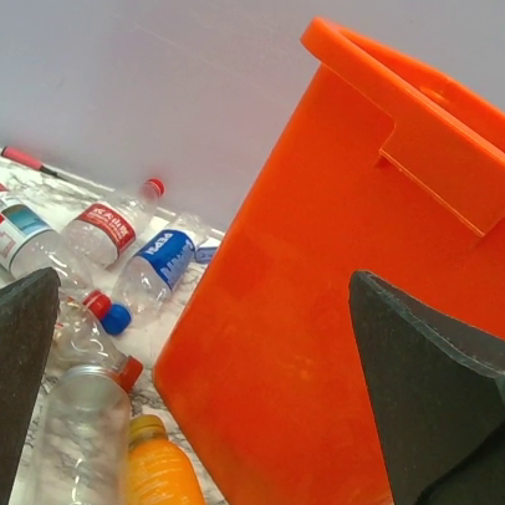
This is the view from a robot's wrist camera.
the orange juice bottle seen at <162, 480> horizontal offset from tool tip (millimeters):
42 to the left
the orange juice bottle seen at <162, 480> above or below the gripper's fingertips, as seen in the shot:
below
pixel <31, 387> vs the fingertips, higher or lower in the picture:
lower
